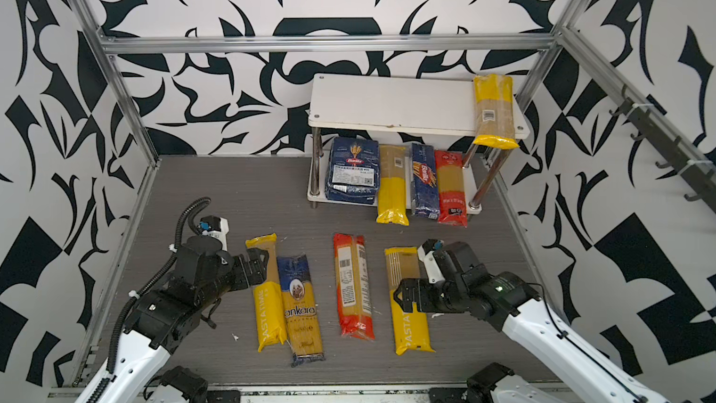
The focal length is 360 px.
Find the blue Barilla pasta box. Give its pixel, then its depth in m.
(352, 176), 1.003 m
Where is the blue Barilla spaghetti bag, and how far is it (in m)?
(425, 198), 0.989 m
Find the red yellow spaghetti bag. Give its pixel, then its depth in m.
(452, 209), 0.962 m
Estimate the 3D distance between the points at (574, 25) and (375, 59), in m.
0.494
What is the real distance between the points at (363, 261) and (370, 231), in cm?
11.7
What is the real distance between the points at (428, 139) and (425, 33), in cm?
39.1
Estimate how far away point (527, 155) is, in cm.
108.9
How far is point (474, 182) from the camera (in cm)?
107.9
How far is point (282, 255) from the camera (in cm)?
98.5
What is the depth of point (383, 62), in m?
1.020
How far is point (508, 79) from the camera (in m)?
0.888
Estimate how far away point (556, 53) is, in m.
0.959
